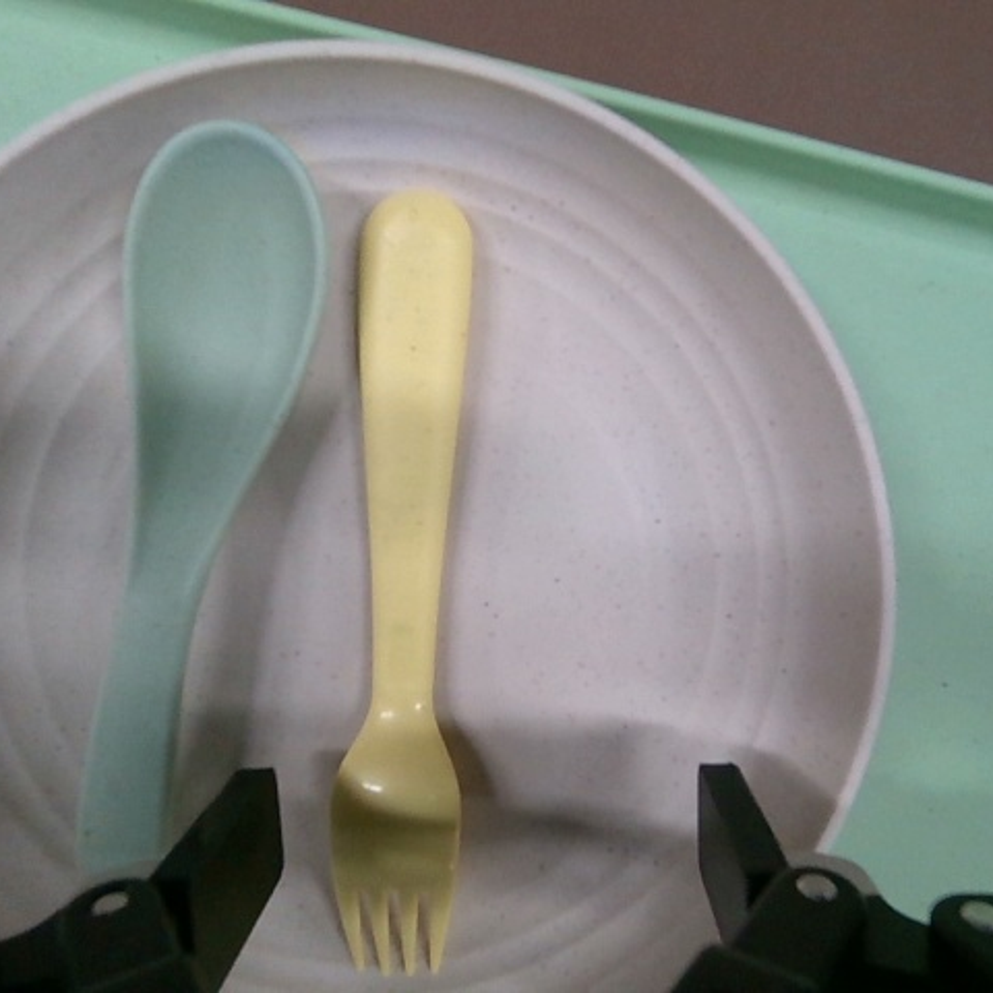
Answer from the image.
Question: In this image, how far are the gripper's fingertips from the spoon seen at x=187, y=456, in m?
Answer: The fingertips are 0.090 meters from the spoon seen at x=187, y=456.

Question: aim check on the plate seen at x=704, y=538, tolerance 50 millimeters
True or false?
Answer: false

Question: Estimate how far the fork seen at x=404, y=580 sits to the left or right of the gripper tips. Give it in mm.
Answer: Just about 16 millimeters to the left.

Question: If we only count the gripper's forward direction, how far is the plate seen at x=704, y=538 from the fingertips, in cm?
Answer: It's 1.0 centimeters.

